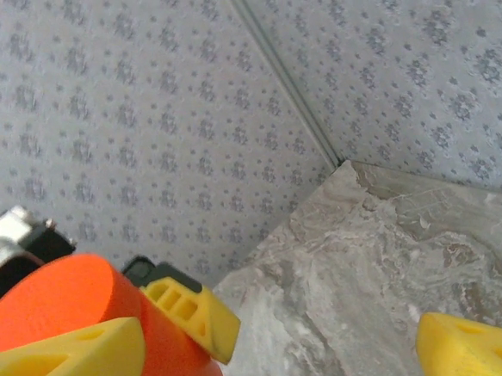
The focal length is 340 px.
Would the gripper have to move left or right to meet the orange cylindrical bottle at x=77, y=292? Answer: left
